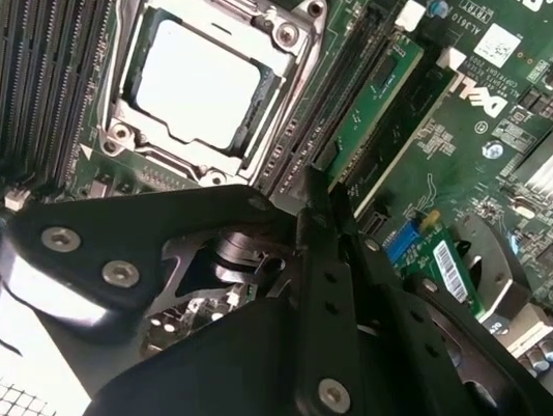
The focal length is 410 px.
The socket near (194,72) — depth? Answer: 16.4 cm.
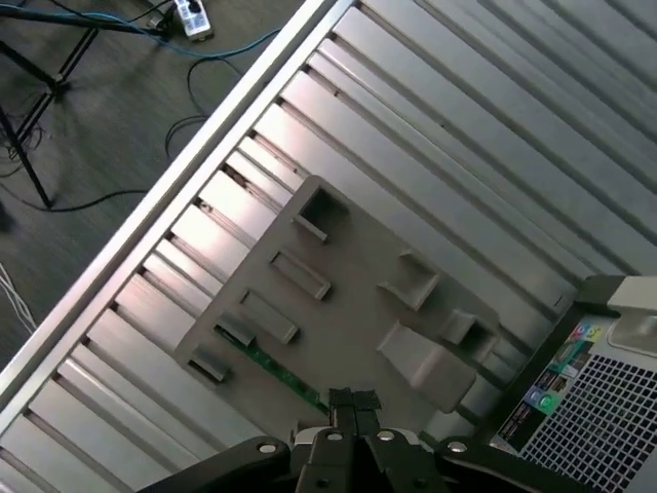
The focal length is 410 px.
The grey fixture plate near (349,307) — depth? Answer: 36.0 cm.
